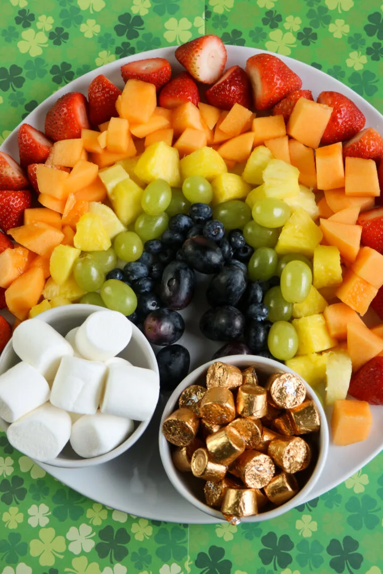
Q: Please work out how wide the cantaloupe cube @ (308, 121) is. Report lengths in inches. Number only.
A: 0.9
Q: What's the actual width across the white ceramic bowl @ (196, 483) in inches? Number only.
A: 3.7
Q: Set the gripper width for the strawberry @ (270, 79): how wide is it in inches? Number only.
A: 1.3
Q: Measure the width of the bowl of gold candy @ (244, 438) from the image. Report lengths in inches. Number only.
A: 3.6
